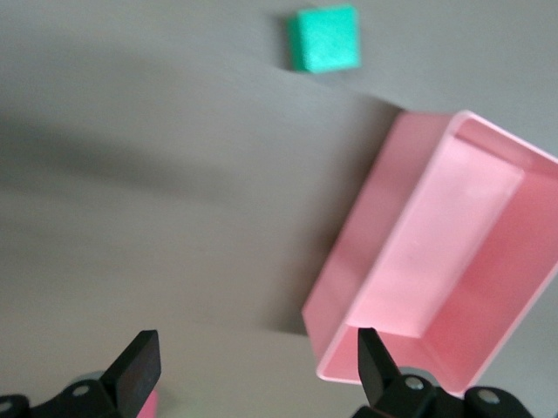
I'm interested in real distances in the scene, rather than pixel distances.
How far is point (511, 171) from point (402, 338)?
28.9cm

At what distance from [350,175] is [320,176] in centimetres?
3.7

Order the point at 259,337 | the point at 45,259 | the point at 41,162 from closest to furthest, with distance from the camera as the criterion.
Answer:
the point at 41,162, the point at 45,259, the point at 259,337

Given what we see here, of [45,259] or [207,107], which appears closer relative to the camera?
[207,107]

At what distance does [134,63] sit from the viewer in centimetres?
30.9

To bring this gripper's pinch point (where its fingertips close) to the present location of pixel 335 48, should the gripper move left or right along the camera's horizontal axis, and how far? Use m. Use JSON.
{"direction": "right", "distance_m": 0.058}

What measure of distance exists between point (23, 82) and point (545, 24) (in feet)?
1.790

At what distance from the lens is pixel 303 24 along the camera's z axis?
283mm

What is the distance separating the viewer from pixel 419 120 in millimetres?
342

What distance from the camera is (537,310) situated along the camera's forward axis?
0.586 meters

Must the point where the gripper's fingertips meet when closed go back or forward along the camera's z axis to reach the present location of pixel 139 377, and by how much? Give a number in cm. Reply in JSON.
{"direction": "back", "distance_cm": 3.6}

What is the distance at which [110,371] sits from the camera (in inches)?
4.54

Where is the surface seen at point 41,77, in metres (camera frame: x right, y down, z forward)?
(-0.213, -0.119, 0.298)

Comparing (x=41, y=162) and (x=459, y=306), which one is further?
(x=459, y=306)

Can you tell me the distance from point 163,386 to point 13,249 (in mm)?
262

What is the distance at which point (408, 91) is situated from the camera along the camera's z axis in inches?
14.84

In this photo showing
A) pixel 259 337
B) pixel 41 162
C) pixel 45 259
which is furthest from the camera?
pixel 259 337

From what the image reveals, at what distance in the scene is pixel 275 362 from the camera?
0.495m

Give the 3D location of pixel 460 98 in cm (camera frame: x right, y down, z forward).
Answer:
(21.2, -13.2, 39.5)

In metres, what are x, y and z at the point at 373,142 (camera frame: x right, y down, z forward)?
(0.107, -0.079, 0.391)

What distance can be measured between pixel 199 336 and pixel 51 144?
286 mm

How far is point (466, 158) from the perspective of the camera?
1.402 feet

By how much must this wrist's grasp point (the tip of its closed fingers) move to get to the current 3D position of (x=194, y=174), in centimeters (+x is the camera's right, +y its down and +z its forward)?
(-8.1, -9.8, 19.8)

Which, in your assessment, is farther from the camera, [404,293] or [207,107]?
[404,293]

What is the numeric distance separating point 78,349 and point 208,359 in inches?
6.38

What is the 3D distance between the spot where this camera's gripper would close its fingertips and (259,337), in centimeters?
32.7

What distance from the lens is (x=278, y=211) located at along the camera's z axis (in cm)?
39.9
